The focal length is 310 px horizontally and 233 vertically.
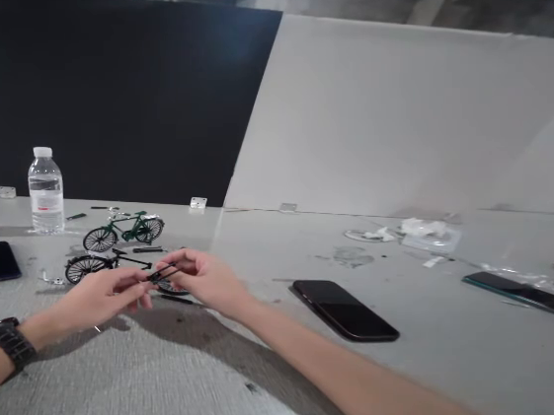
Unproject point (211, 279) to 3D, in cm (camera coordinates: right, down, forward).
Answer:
(-7.0, 11.1, 35.9)

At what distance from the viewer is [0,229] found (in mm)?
479

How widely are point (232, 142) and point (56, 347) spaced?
801 millimetres

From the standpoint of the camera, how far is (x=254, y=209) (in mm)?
1028

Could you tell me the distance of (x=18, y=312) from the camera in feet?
0.91

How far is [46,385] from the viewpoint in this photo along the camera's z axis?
0.20m

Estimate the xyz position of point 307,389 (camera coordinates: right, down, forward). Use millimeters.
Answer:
(35, 243, 318)

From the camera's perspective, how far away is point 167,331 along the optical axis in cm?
33.7

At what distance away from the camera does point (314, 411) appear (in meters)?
0.29

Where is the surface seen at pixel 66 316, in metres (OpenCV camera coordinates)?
(-0.193, 0.139, 0.237)

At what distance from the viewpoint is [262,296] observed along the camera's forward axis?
49.1 centimetres

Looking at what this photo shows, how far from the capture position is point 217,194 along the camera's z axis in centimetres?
96.2

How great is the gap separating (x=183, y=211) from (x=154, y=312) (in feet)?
1.84

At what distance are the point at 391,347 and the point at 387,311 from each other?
0.357 ft

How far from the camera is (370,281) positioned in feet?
2.17

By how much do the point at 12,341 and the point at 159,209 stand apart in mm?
699
